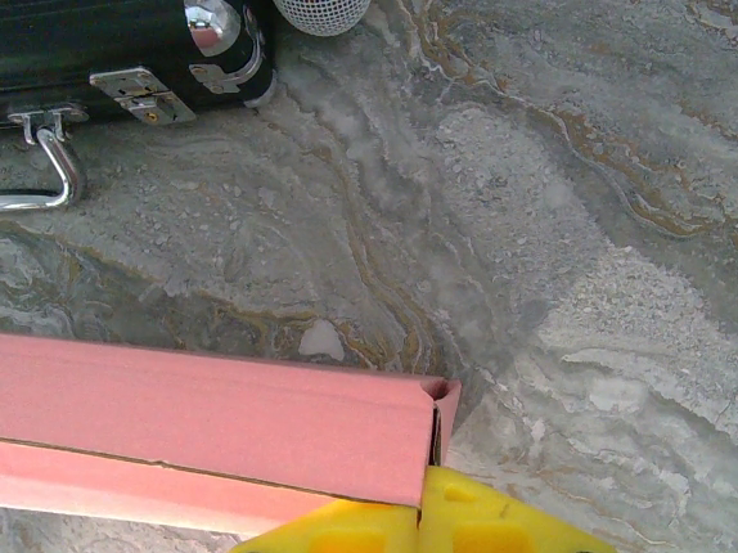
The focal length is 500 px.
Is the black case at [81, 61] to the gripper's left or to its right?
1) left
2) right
1
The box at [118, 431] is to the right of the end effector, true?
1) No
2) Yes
1
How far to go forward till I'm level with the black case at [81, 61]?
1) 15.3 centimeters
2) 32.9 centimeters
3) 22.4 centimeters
1
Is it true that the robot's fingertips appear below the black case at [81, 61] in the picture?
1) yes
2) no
1
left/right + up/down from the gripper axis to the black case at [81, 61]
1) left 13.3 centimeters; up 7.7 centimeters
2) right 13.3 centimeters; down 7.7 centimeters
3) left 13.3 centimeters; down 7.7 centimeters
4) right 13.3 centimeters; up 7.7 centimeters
1
